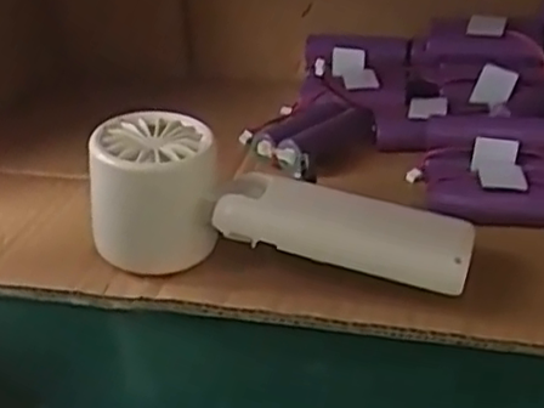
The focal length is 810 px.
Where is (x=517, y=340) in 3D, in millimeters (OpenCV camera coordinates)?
(96, 53, 315)

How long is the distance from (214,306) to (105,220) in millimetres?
61

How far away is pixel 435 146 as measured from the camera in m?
0.417

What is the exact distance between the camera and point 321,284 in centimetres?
33.3

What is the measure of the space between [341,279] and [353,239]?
0.060ft

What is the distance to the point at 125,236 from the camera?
34.9 cm

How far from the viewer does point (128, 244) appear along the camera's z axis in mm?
352

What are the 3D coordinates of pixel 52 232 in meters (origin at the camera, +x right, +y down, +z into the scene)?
(-0.106, 0.014, 0.390)

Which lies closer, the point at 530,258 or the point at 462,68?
the point at 530,258

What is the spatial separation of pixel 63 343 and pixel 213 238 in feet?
0.278

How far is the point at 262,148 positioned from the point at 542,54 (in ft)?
0.560

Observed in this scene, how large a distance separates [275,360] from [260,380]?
0.045 feet

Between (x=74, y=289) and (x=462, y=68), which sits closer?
(x=74, y=289)

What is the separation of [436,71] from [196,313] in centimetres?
24.8

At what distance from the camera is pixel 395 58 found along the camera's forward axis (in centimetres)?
51.4

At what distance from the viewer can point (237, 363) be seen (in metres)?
0.346

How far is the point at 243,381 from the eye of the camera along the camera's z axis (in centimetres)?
35.1

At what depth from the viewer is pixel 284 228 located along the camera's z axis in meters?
0.326

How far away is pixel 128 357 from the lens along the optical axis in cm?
36.0

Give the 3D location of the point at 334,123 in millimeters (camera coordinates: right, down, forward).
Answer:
(36, -46, 467)
